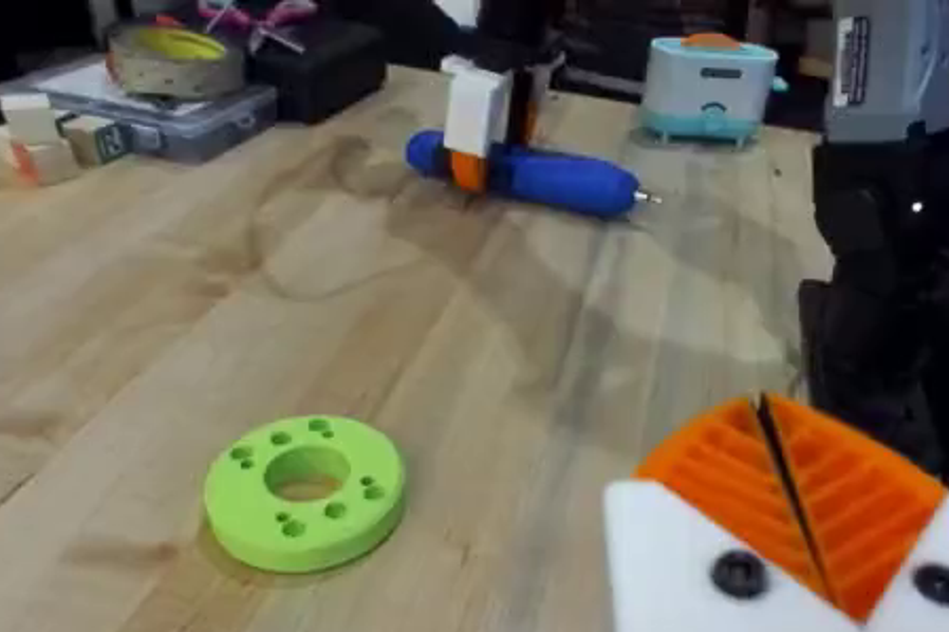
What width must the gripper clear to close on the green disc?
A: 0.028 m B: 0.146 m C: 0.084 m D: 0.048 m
C: 0.084 m

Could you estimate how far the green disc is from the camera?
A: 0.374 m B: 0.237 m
A: 0.374 m

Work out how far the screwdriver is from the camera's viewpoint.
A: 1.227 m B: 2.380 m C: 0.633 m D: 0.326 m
C: 0.633 m

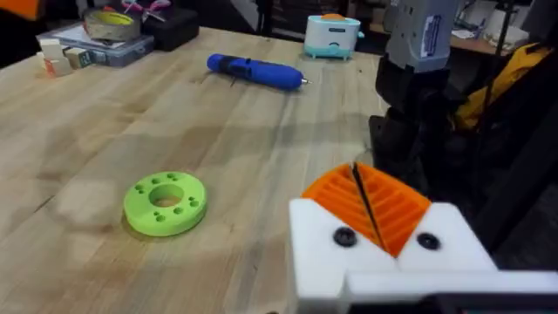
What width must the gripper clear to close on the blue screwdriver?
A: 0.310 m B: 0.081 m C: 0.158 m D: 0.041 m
D: 0.041 m

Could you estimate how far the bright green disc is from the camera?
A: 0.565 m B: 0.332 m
B: 0.332 m

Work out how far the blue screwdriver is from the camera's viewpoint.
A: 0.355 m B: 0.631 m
B: 0.631 m

